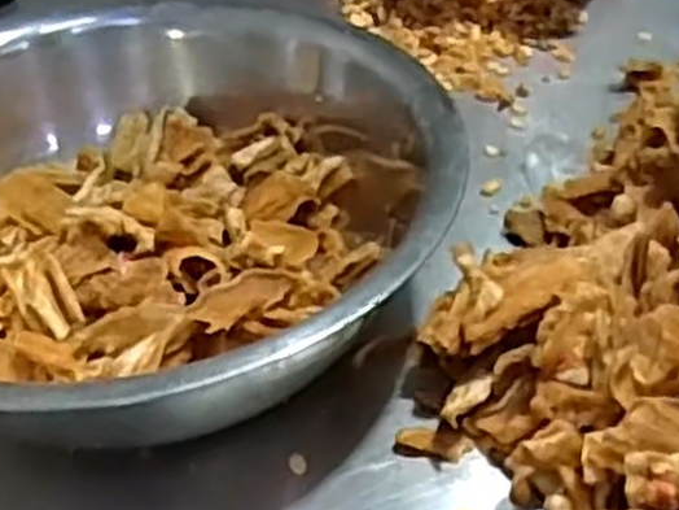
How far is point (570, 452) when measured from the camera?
1.464 ft

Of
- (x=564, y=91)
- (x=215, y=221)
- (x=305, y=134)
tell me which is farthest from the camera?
(x=564, y=91)

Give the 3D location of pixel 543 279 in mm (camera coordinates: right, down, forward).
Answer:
(98, 12, 485)

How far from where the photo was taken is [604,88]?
722mm

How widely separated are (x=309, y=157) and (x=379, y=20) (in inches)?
8.41

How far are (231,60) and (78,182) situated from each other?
0.12 m

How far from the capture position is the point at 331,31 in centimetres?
59.7

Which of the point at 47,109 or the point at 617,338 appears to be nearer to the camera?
the point at 617,338

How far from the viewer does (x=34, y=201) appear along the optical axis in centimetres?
57.6

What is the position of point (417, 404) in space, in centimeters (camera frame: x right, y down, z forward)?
(3.9, 7.5, 50.6)

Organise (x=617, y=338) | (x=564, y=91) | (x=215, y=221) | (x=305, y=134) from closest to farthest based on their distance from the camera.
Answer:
(x=617, y=338)
(x=215, y=221)
(x=305, y=134)
(x=564, y=91)

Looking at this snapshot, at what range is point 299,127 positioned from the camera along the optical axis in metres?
0.62

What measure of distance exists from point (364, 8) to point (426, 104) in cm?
27.0

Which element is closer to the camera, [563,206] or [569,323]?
[569,323]

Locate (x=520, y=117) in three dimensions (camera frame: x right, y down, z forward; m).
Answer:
(0.124, -0.094, 0.697)

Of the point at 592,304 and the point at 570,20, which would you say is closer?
the point at 592,304

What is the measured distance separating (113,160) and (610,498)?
1.140 ft

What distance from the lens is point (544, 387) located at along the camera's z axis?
0.46 metres

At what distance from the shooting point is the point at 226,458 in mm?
507

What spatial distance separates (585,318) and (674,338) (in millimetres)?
44

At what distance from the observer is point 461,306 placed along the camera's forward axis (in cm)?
48.9

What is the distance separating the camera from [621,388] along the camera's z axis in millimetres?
439

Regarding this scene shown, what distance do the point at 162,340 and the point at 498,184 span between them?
9.86 inches
